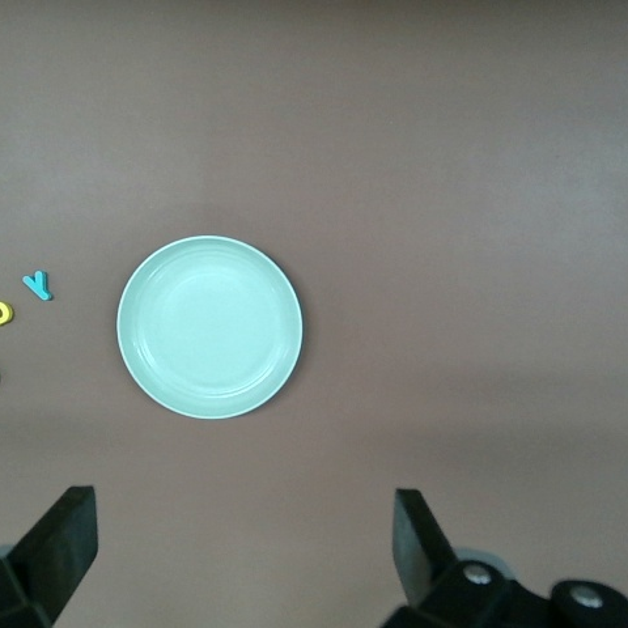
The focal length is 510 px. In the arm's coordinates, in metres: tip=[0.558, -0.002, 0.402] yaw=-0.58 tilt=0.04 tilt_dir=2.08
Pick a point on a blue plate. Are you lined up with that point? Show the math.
Blue plate: at (208, 313)
Going straight down, the gripper lands at: (282, 335)
Error right in the image ≈ -0.082 m
Error up in the image ≈ 0.024 m
Image right, in the arm's axes = (cos(yaw), sin(yaw)) = (cos(-0.58), sin(-0.58)) = (0.836, -0.548)
Image up, in the arm's axes = (-sin(yaw), cos(yaw)) = (0.548, 0.836)
Move = error right × image right + error up × image up = -0.082 × (0.836, -0.548) + 0.024 × (0.548, 0.836) = (-0.055, 0.065) m
Target = tip + move = (0.558, -0.002) + (-0.055, 0.065) = (0.503, 0.063) m
Distance to move = √((-0.055)² + 0.065²) = 0.085 m
Lined up (within 0.02 m)? 0.085 ≥ 0.02, so no
